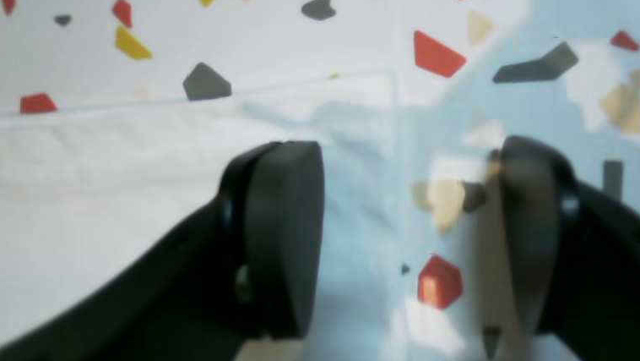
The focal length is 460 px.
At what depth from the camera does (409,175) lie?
0.132 metres

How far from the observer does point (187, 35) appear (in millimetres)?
149

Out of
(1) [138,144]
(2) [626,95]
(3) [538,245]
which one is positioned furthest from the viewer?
(1) [138,144]

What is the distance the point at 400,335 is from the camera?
136 mm

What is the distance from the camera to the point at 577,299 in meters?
0.079

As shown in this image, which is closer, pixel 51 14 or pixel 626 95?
pixel 626 95

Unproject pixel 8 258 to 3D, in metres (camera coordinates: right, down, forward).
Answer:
(-0.100, 0.026, 0.173)

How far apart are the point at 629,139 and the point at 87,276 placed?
0.171 metres

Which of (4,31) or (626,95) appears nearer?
(626,95)

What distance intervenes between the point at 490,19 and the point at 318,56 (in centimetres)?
5.0

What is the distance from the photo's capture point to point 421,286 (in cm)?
13.4

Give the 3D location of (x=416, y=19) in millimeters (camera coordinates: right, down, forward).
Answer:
(28, -46, 129)

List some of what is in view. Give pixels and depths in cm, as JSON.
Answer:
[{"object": "shirt", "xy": [388, 155], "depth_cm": 13.3}]

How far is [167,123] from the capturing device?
0.152 metres

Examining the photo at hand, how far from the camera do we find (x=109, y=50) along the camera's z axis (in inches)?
6.16

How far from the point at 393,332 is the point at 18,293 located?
0.414 feet

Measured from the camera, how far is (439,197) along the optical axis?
0.130 m

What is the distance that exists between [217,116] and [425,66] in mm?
64
